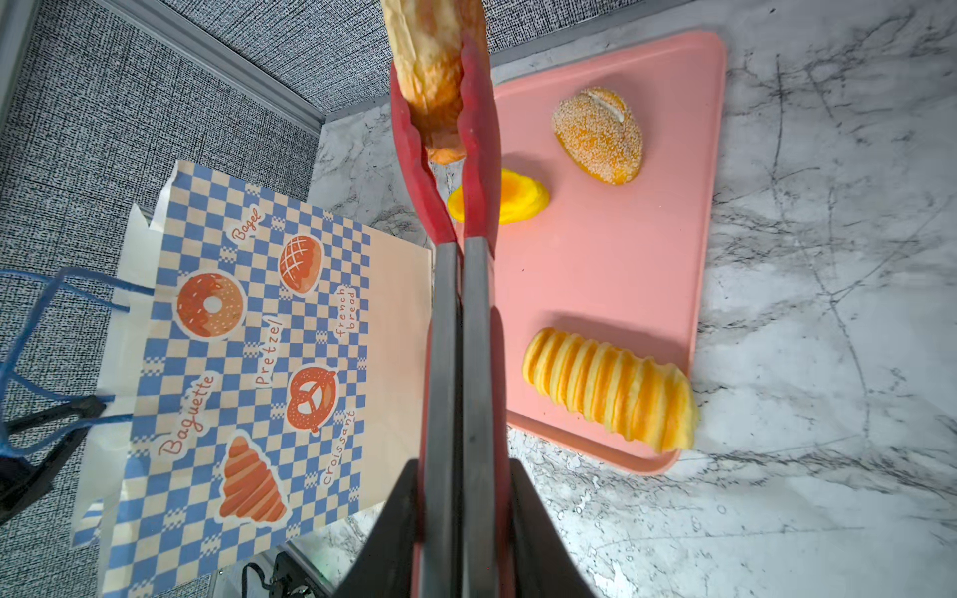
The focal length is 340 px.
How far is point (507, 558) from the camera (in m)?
0.073
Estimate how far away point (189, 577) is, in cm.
22.2
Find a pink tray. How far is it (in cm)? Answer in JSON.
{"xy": [599, 266], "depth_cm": 33.4}
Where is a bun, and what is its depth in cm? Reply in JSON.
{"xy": [593, 121], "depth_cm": 31.0}
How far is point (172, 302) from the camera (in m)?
0.233
